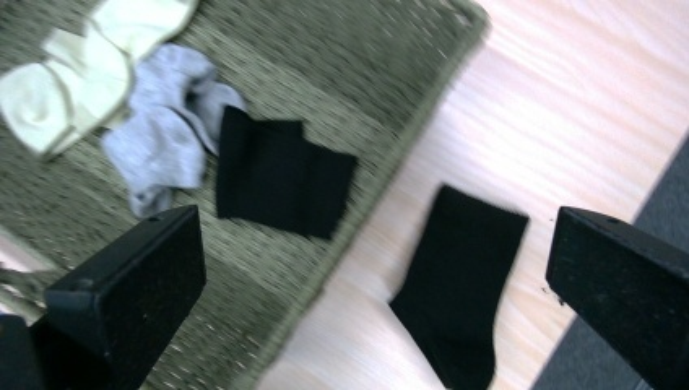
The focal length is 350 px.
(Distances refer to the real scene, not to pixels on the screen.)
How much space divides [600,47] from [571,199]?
0.127 meters

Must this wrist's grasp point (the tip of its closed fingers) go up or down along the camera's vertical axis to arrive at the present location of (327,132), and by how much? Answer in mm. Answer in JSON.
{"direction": "up", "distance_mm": 58}

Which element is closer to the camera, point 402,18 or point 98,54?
point 402,18

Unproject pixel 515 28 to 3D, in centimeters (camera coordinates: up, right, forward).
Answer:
(13.9, 14.4, 29.3)

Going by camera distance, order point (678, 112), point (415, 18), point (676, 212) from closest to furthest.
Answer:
point (415, 18) → point (678, 112) → point (676, 212)

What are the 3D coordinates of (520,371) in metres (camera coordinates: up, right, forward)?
(-0.140, 0.140, 0.279)

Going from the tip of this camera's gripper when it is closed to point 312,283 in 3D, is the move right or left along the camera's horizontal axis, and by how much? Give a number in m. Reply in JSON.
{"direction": "left", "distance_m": 0.024}

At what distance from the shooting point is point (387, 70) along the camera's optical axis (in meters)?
0.291

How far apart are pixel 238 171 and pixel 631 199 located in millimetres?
312

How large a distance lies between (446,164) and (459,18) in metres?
0.130

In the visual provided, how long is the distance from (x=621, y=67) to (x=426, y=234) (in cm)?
21.0

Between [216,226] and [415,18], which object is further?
[216,226]

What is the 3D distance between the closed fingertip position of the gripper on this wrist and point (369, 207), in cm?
6.3

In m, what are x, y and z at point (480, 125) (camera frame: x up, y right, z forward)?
(0.057, 0.112, 0.291)

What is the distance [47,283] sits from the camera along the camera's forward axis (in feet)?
0.691

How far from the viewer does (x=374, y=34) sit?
25.0 centimetres

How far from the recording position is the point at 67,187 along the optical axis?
306mm

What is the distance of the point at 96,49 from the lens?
298mm

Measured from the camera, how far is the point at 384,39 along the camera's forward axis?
248 mm

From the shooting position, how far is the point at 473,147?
0.290m

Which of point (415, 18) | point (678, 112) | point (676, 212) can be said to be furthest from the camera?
point (676, 212)

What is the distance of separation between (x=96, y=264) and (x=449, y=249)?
256 millimetres

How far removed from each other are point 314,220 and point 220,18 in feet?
0.637

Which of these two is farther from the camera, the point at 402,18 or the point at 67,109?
the point at 67,109

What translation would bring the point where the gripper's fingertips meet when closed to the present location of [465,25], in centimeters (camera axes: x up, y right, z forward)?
(9.5, 5.5, 7.2)

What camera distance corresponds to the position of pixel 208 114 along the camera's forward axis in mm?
292

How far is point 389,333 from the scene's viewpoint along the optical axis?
28.7 cm
